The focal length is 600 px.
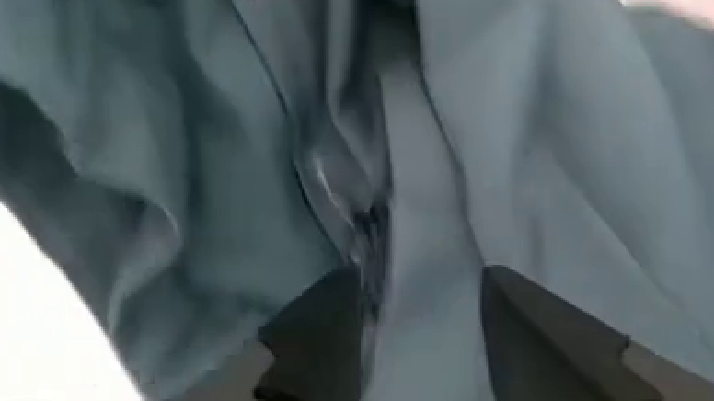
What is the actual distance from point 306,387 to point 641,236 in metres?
0.166

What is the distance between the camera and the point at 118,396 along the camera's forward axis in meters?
0.282

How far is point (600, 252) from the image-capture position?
19.5 cm

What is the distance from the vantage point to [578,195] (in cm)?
20.1

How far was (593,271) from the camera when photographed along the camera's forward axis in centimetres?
19.4

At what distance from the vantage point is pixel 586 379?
68 millimetres

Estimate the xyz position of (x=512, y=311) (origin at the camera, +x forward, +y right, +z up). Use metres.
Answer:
(0.090, 0.023, -0.017)

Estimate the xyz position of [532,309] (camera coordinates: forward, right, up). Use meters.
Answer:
(0.085, 0.025, -0.016)

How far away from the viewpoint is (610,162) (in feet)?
0.651

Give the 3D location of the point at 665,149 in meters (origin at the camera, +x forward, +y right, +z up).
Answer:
(0.197, 0.103, 0.017)

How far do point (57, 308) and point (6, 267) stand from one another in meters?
0.054

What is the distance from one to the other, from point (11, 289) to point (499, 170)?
28.6 centimetres

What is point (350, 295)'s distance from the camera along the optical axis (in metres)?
0.093

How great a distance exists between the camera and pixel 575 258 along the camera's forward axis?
0.195 m

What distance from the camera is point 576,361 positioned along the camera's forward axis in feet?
0.231
